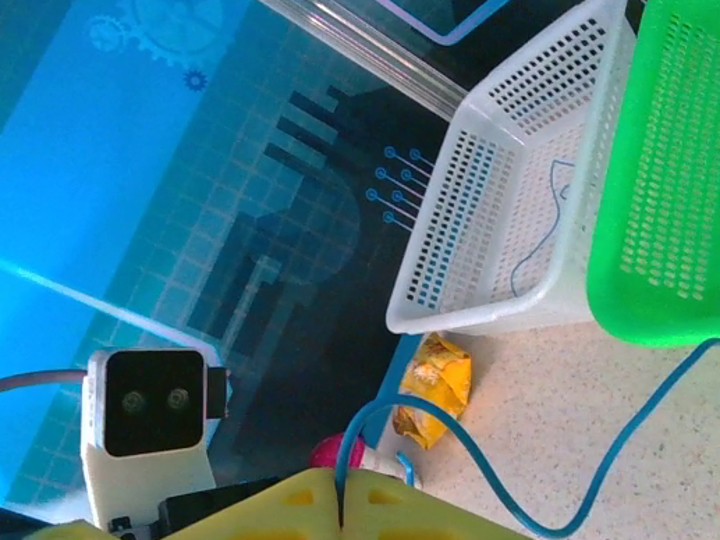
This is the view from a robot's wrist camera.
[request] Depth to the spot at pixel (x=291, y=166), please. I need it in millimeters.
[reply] 789 mm
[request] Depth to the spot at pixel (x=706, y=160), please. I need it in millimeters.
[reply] 439 mm
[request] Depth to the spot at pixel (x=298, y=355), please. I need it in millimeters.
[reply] 778 mm
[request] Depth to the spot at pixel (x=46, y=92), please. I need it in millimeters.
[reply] 672 mm
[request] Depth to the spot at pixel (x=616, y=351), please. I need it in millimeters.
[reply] 464 mm
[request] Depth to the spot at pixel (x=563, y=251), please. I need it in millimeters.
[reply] 420 mm
